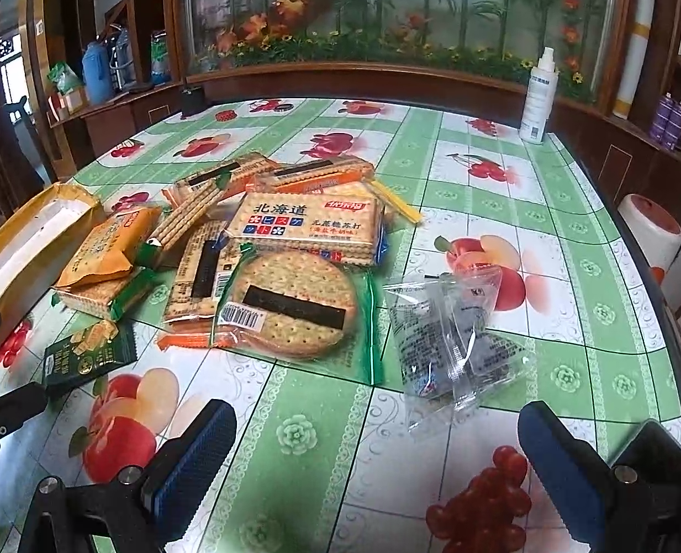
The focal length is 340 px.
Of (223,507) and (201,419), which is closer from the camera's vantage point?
(201,419)

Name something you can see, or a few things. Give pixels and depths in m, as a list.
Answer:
- white spray bottle [538,98]: 0.417 m
- dark green packet [88,352]: 0.190 m
- round-cracker pack [295,305]: 0.192 m
- orange packet [104,247]: 0.222 m
- blue-and-white packet [309,225]: 0.229 m

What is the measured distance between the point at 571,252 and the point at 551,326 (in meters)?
0.109

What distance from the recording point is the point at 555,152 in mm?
436

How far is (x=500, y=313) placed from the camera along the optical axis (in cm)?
21.5

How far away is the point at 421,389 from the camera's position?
159 mm

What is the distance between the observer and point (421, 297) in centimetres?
20.4

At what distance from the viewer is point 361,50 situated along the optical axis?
1.103 m

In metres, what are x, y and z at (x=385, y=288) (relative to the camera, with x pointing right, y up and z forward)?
(0.031, -0.009, 0.234)

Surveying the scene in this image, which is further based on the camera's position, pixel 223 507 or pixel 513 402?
pixel 513 402

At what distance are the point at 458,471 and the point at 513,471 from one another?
0.031 metres

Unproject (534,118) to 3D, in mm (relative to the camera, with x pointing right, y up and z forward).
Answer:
(305, 265, 443)

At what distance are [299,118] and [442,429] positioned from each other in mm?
525

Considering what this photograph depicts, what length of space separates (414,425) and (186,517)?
0.128m

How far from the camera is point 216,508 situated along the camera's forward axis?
0.132 meters

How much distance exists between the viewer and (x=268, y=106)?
0.600 metres

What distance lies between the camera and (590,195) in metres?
0.322

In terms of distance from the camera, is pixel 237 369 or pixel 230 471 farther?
pixel 237 369
